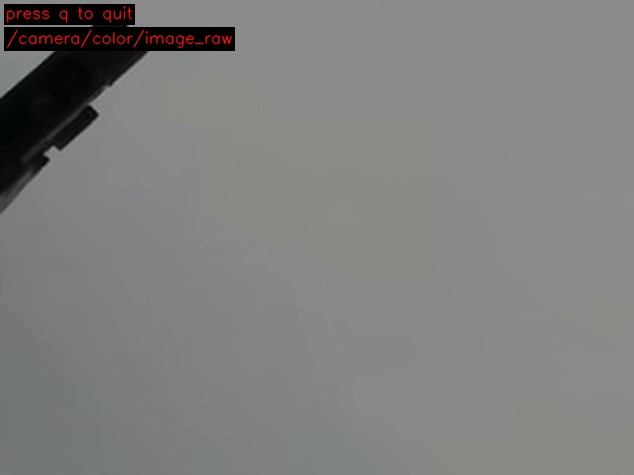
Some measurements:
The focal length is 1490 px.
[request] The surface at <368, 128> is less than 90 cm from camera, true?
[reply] Yes.
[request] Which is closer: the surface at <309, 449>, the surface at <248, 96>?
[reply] The surface at <248, 96>.
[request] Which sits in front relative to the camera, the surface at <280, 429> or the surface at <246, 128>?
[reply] The surface at <246, 128>.
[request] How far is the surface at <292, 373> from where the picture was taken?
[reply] Approximately 75.6 cm.
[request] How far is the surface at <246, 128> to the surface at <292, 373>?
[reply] Approximately 14.3 cm.
